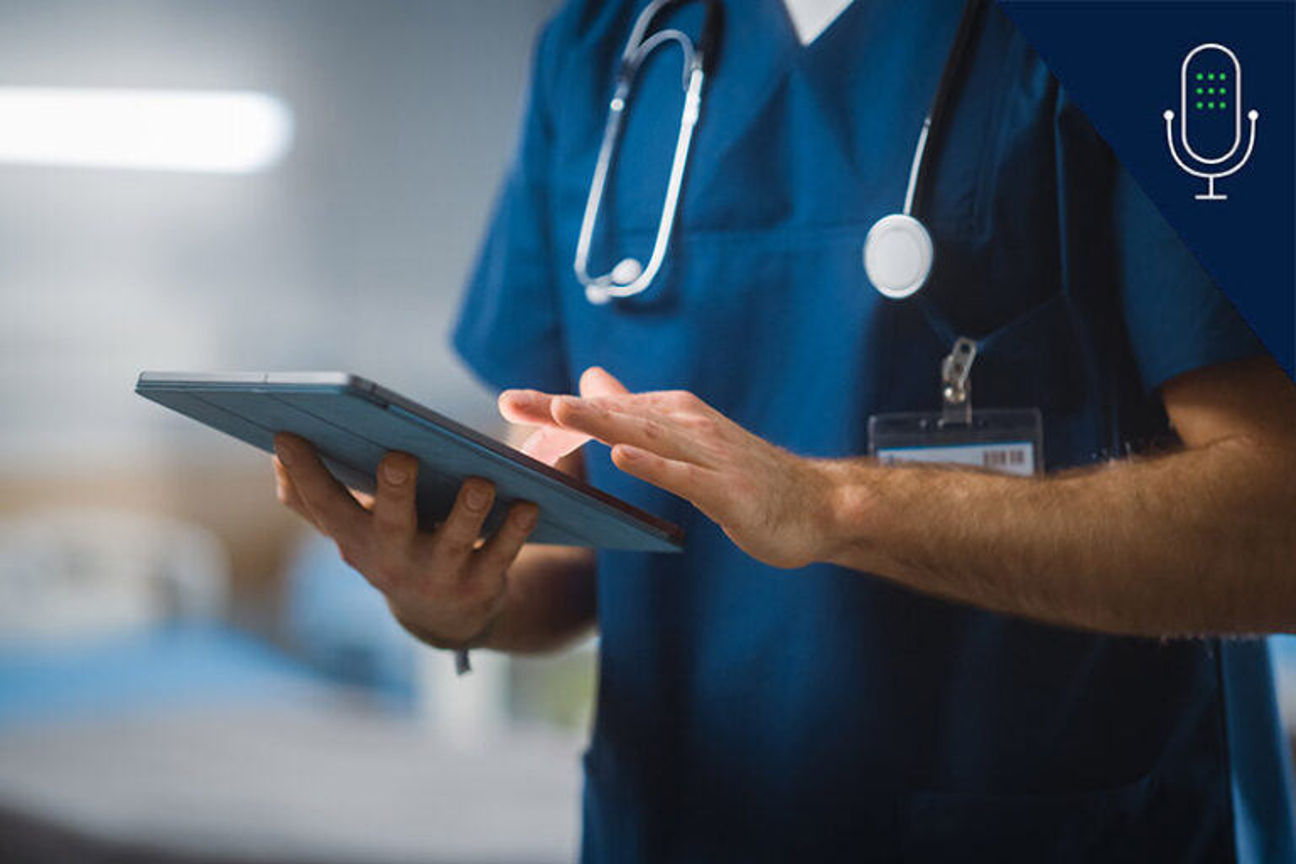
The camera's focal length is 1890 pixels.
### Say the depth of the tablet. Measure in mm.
884 millimetres

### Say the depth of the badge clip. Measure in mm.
1020 millimetres

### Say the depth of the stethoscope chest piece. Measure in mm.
1002 millimetres

